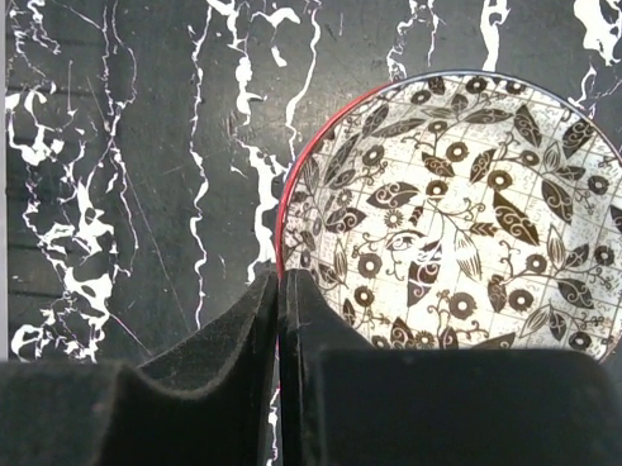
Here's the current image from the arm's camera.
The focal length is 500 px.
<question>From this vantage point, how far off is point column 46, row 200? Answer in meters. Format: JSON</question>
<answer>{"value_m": 0.273}</answer>
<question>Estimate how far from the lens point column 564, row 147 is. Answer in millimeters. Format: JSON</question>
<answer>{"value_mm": 170}</answer>
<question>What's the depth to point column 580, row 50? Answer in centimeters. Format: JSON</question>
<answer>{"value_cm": 25.1}</answer>
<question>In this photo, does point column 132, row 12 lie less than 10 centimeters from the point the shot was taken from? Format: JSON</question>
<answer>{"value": false}</answer>
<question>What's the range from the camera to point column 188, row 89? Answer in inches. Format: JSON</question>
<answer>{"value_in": 10.3}</answer>
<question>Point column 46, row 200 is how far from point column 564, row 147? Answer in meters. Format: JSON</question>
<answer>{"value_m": 0.256}</answer>
